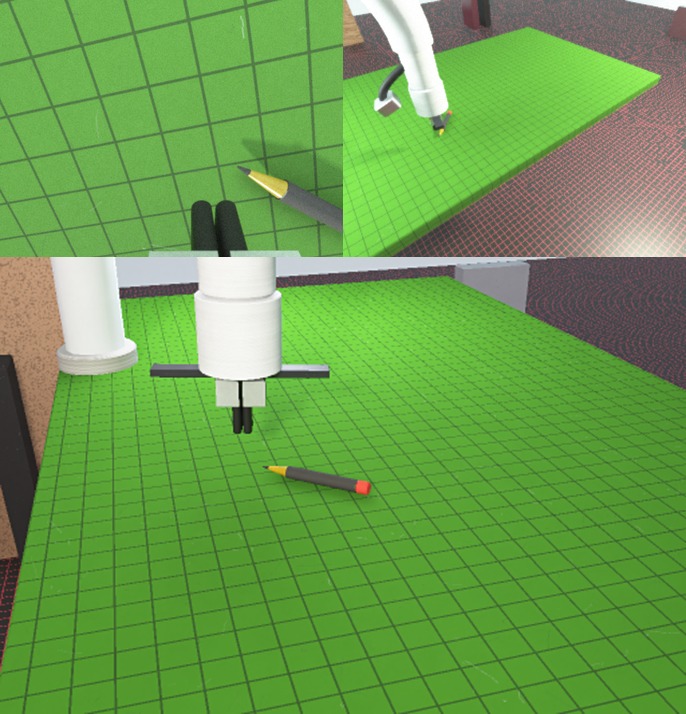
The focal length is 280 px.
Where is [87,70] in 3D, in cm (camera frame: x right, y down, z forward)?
(-3.5, -2.4, 11.9)

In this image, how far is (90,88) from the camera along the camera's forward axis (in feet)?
0.400

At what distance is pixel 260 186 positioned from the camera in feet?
0.441

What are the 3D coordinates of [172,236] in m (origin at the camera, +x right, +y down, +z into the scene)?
(0.000, 0.057, 0.150)

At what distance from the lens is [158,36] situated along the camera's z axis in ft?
0.366

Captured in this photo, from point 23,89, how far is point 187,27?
74mm

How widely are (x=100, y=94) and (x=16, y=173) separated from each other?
0.201 feet

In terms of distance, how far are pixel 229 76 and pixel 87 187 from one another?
8.7 centimetres

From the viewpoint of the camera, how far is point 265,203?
13.8cm

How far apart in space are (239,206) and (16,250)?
125 mm

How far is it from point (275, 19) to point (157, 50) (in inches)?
1.85

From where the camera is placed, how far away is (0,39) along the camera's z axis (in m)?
0.117

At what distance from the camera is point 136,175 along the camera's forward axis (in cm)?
13.7

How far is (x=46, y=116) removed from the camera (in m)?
0.128

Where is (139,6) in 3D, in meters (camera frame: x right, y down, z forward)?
(-0.012, -0.046, 0.108)

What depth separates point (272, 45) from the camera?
0.109m

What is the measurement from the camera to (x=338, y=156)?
0.411ft
